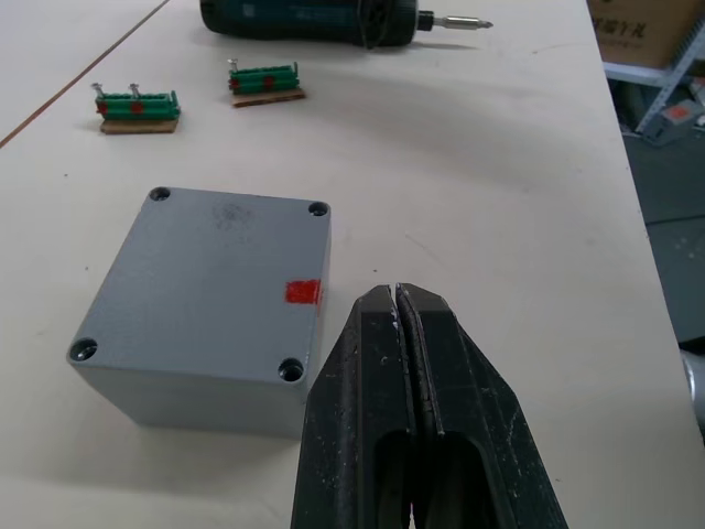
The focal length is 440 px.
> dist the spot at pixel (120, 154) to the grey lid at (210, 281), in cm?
16.2 cm
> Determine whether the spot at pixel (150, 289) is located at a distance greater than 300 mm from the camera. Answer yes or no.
no
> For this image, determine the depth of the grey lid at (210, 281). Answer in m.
0.145 m
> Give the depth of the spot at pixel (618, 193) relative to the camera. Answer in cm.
27.2 cm
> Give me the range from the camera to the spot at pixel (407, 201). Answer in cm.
25.2 cm
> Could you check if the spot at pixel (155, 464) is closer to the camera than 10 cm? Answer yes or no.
no
